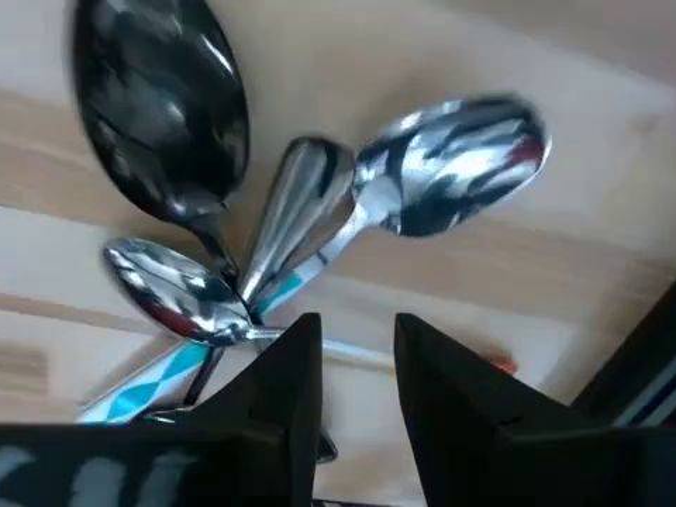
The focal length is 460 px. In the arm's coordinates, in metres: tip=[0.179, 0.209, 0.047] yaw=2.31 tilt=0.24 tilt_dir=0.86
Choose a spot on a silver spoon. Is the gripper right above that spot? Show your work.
Silver spoon: pixel (458, 154)
Where the gripper would land: (345, 243)
Offset right in the image ≈ 0.030 m
Offset up in the image ≈ 0.030 m
Image right, in the arm's axes = (cos(yaw), sin(yaw)) = (cos(2.31), sin(2.31)) = (-0.674, 0.739)
Image up, in the arm's axes = (-sin(yaw), cos(yaw)) = (-0.739, -0.674)
Move = offset right · image right + offset up · image up = 0.030 · (-0.674, 0.739) + 0.030 · (-0.739, -0.674) = (-0.042, 0.002) m
Goal = tip + move = (0.179, 0.209) + (-0.042, 0.002) = (0.137, 0.211) m
Length of the move = √((-0.042)² + 0.002²) = 0.042 m
Lined up (within 0.02 m)? 0.042 ≥ 0.02, so no
